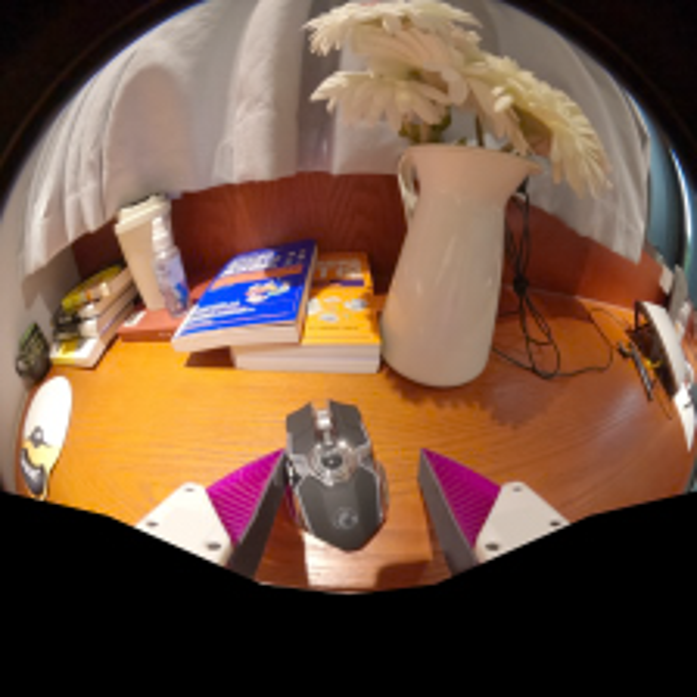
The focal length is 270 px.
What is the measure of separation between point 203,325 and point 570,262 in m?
0.64

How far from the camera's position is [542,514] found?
6.5cm

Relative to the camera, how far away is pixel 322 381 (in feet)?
0.88

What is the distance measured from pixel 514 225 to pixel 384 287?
0.834 ft

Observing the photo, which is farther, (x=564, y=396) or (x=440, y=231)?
(x=564, y=396)

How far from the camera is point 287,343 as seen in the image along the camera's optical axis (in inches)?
9.99

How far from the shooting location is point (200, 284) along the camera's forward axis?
1.232 feet

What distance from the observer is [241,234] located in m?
0.38

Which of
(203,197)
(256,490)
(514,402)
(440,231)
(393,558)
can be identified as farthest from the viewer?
(203,197)

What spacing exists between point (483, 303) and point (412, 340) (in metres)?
0.07

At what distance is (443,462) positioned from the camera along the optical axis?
5.23 inches

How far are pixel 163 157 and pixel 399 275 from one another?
34.4 centimetres

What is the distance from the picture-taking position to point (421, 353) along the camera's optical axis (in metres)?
0.24

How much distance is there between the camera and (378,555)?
0.475 ft

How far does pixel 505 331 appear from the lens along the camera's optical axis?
1.100 ft

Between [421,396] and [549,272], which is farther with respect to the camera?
[549,272]

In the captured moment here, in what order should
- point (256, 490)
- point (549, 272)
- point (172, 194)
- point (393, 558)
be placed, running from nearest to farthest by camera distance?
point (256, 490) → point (393, 558) → point (172, 194) → point (549, 272)

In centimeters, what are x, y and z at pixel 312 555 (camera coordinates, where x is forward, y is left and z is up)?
(14.4, 2.5, -14.3)

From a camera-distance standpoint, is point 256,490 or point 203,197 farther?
point 203,197

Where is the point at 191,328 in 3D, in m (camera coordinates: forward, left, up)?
(0.254, 0.167, 0.021)

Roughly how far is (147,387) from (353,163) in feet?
1.12

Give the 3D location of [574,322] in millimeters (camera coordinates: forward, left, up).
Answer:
(368, -414, 47)

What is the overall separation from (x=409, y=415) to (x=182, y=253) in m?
0.44
